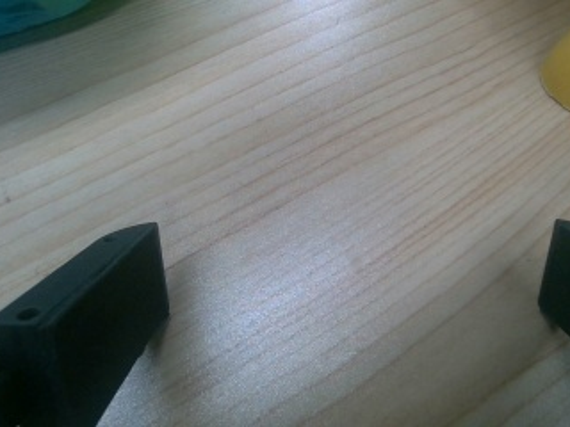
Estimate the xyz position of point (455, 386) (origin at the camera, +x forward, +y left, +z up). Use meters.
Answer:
(0.087, -0.039, -0.040)

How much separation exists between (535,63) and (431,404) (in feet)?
0.391

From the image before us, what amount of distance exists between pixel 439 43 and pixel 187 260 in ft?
0.373

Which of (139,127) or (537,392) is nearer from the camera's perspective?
(537,392)

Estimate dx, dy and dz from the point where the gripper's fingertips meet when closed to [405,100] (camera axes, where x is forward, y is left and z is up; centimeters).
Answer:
(1.2, -2.1, 4.4)

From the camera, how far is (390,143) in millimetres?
117

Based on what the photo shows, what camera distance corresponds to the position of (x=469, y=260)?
0.099 meters

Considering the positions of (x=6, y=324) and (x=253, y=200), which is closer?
(x=6, y=324)

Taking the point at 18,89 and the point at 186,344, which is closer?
the point at 186,344

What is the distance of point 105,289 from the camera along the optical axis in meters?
0.066

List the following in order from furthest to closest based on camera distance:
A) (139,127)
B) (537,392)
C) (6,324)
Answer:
1. (139,127)
2. (537,392)
3. (6,324)

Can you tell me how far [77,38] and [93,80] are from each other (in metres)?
0.023

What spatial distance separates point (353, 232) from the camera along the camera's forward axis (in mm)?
105

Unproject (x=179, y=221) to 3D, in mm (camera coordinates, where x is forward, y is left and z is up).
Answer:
(109, 29, -2)

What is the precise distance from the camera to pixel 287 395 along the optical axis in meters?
0.088

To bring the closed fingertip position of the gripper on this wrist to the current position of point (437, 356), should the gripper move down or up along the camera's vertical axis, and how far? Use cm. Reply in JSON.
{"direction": "down", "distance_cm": 2.8}

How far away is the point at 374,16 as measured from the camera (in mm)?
141

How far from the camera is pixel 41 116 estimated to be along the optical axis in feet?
0.416

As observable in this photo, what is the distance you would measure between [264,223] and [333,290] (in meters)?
0.027

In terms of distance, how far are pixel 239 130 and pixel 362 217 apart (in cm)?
4.7

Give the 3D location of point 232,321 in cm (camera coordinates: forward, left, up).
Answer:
(9.6, 1.3, -2.7)

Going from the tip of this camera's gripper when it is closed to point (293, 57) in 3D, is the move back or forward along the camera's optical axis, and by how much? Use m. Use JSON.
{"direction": "forward", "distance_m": 0.022}

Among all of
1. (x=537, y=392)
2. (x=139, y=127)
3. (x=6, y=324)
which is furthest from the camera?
(x=139, y=127)

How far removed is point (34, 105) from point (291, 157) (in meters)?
0.085

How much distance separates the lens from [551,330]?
0.297ft

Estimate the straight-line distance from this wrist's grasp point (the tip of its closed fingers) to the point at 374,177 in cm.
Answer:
1.9

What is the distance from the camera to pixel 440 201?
107 millimetres
